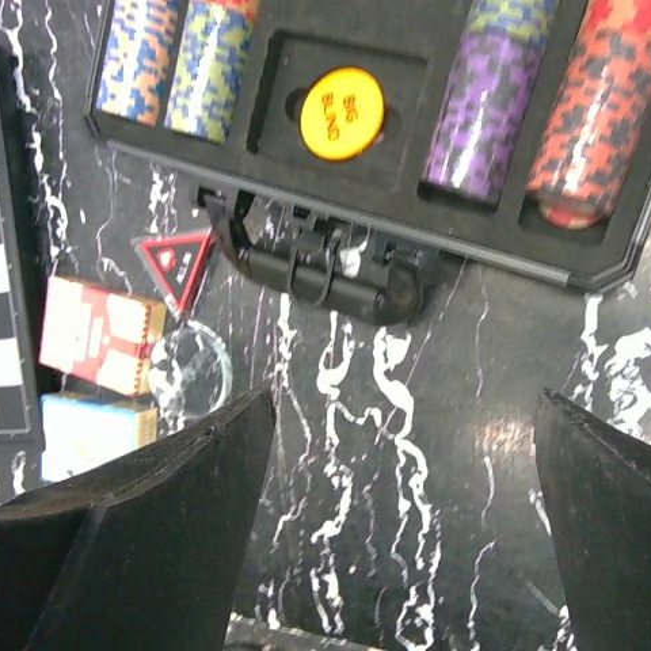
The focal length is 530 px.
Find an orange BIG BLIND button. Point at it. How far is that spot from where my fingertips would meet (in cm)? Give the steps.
Where the fingertips would meet: at (400, 401), depth ≈ 14.9 cm
Orange BIG BLIND button: at (343, 107), depth ≈ 28.4 cm
Ahead = object depth − fingertip depth = 28.4 − 14.9 = 13.5 cm
Right of the fingertips ≈ -3.2 cm
Down from the fingertips ≈ -13.9 cm
Distance = √(ahead² + right² + down²) = √(13.5² + (-3.2)² + (-13.9)²) = 19.6 cm
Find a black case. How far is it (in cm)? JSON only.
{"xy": [403, 41], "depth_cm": 25.9}
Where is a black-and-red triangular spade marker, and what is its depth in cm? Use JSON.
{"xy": [175, 258], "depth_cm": 36.5}
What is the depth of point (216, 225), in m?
0.32
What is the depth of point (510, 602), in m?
0.32
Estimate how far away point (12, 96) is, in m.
0.41
